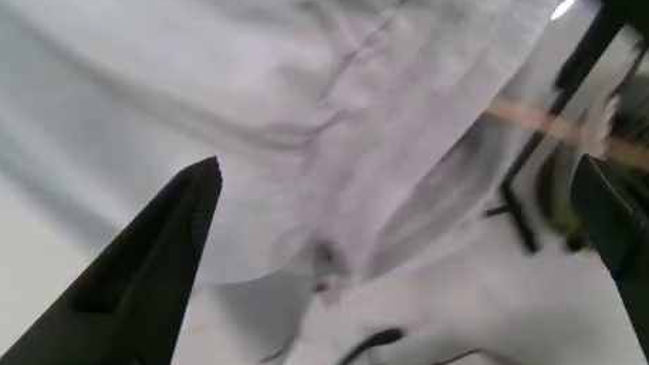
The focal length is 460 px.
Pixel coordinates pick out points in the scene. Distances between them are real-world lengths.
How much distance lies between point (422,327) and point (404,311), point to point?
5.9 cm
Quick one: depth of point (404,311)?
115.5 cm
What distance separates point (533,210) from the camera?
123.8 cm
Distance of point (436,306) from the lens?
115.5 cm
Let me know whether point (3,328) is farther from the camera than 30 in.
yes
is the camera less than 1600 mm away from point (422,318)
yes
